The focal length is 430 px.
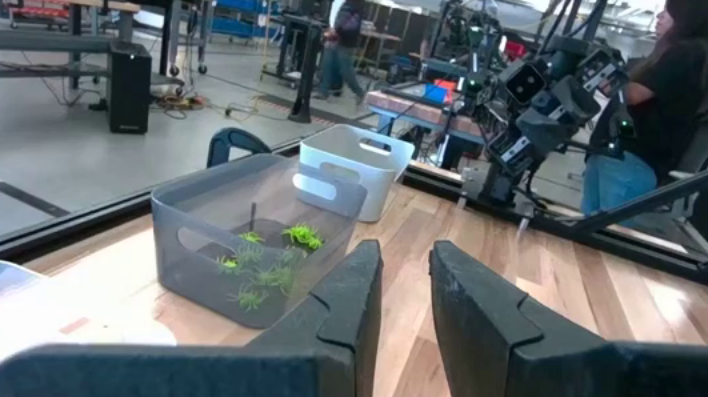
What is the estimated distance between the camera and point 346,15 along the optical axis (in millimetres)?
4116

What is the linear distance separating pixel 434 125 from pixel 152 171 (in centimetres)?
189.4

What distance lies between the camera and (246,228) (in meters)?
0.506

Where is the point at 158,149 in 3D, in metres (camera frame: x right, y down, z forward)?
(-1.404, -0.351, 3.131)

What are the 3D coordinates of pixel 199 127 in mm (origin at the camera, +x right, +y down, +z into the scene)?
(-1351, -626, 3809)

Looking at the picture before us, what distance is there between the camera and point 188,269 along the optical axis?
0.364 m

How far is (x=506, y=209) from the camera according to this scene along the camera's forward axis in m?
0.725

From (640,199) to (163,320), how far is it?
684 millimetres

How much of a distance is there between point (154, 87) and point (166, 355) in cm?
471.8

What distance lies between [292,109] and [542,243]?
3.920 metres

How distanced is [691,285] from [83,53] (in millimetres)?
4163

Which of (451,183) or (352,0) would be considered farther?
(352,0)

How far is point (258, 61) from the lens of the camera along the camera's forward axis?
16.062 ft

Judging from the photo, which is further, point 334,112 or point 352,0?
point 334,112

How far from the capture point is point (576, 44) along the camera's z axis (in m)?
0.547

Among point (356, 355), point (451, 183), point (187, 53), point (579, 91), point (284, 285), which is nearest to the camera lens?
point (356, 355)

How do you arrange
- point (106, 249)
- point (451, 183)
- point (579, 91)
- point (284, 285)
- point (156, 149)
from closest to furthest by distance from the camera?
1. point (284, 285)
2. point (106, 249)
3. point (579, 91)
4. point (451, 183)
5. point (156, 149)

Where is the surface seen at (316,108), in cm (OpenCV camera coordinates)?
(-38.6, -94.2, 450.9)

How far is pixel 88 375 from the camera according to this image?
0.035 meters

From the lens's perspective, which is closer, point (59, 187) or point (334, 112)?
point (59, 187)

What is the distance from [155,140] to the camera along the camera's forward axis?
10.793 ft

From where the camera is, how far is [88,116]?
11.290 ft

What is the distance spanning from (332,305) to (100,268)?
38.8 cm
